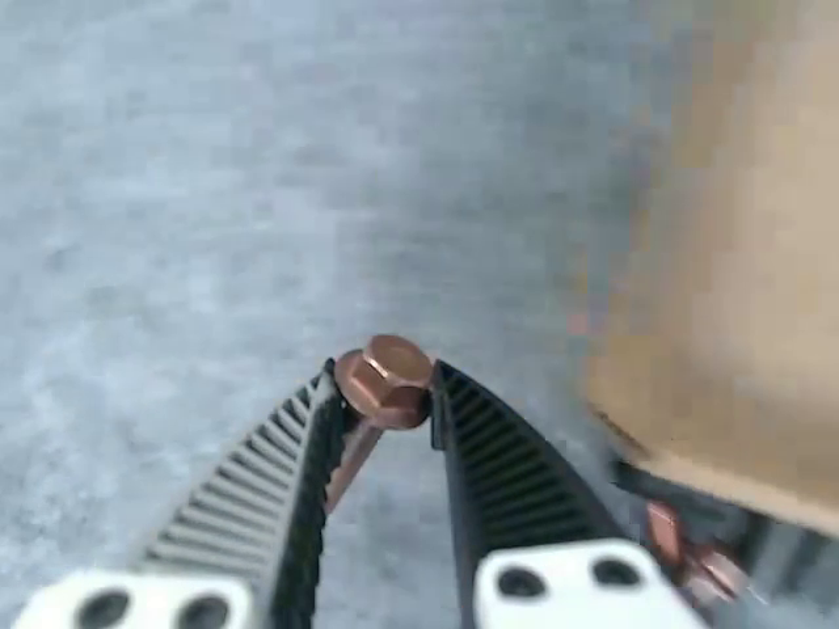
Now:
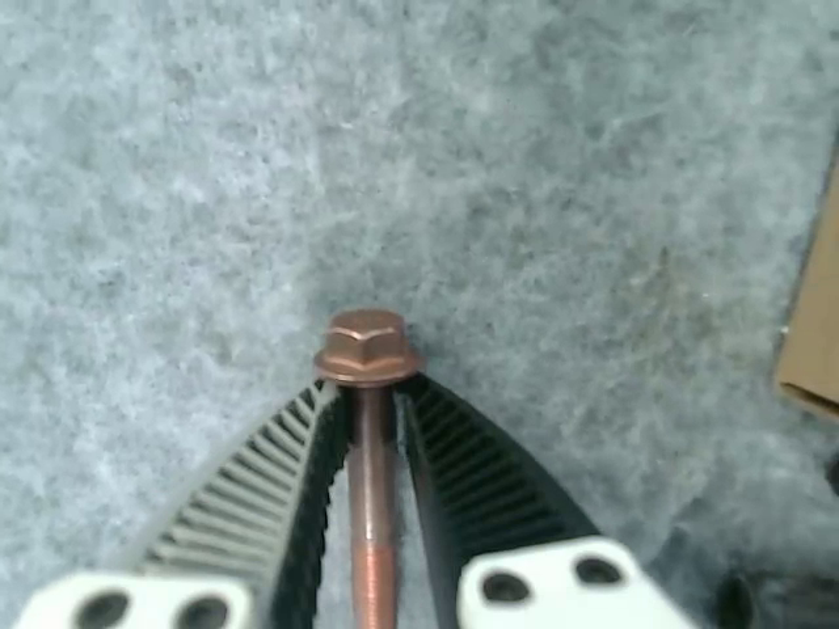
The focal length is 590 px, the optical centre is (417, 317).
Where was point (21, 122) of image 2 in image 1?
[2, 121]
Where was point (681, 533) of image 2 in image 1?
hidden
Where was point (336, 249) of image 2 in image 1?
[255, 259]
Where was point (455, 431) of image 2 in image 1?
on the gripper
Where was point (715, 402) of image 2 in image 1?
[536, 411]
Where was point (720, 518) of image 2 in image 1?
hidden
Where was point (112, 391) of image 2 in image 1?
[57, 350]
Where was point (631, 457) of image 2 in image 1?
hidden
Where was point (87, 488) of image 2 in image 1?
[28, 426]
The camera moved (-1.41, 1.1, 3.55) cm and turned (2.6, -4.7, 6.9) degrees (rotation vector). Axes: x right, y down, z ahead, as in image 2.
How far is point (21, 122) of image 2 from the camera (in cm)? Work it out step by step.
Same point in image 1: (2, 121)
Lens distortion: small
With the camera's turn undone = (2, 121) rotated by (-2.6, 4.7, -6.9) degrees = (57, 205)
Disparity in y = 205 - 122 = 83 px
Pixels from centre = 205 - 317 = -112 px
Depth = (focal length · move down - pixels from centre · move ahead) / disparity = (590 · 1.1 - (-112) · 3.55) / 83 = (649 - (-397.6)) / 83 = 1046.6 / 83 = 12.6 cm
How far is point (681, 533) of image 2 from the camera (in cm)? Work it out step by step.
Same point in image 1: hidden, so can't triangulate
Estimated depth ≈ 13.4 cm
